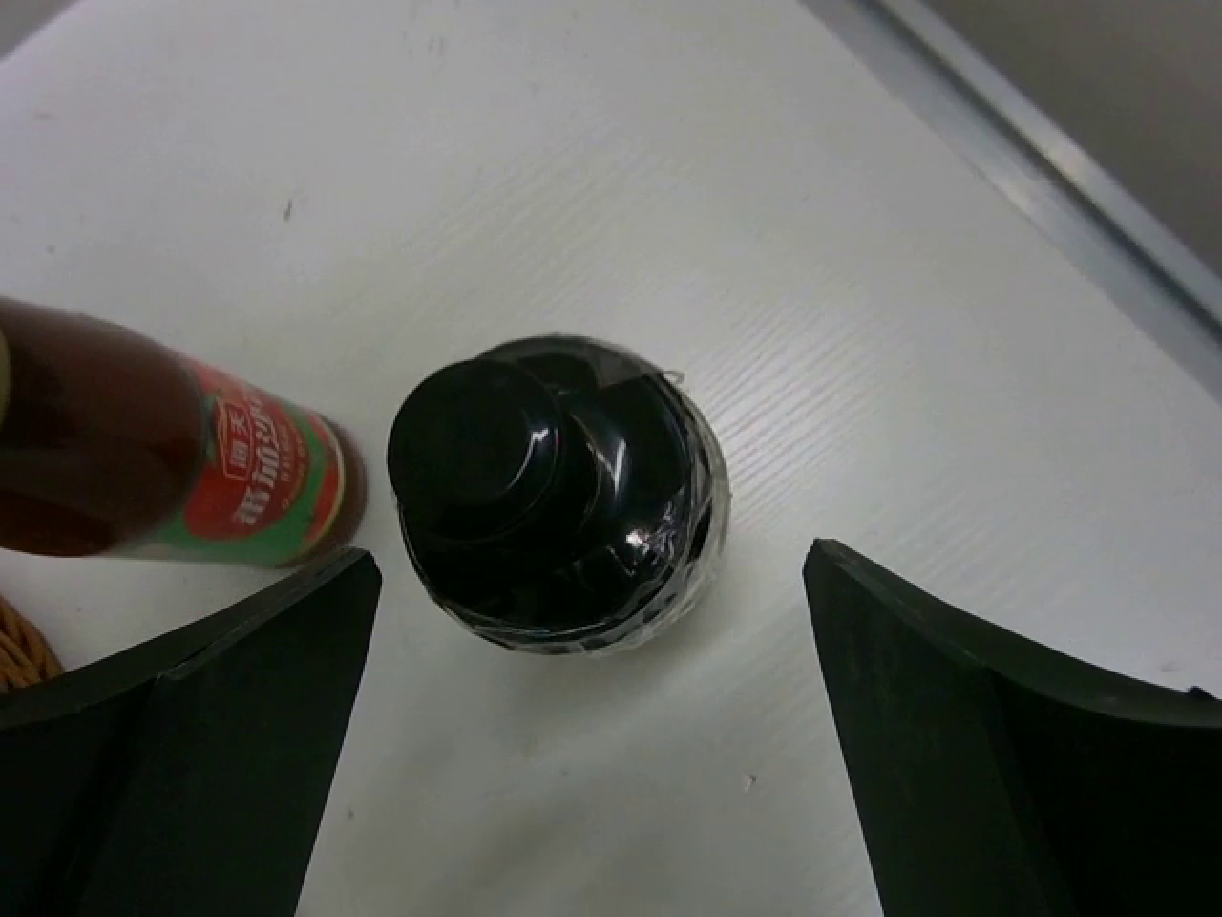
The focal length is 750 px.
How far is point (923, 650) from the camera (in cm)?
9.2
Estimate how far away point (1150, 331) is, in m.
0.234
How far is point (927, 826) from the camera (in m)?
0.092
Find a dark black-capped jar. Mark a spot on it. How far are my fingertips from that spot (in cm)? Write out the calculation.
Where the fingertips would meet: pixel (589, 562), depth ~ 14.9 cm
Dark black-capped jar: pixel (558, 472), depth ~ 10.2 cm
Forward = object depth - fingertip depth = 10.2 - 14.9 = -4.7 cm
Right of the fingertips ~ -0.3 cm
Down from the fingertips ~ -1.8 cm
Distance = sqrt(forward**2 + right**2 + down**2) = sqrt((-4.7)**2 + (-0.3)**2 + (-1.8)**2) = 5.0 cm
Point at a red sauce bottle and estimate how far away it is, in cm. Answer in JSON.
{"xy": [138, 453], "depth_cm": 15.2}
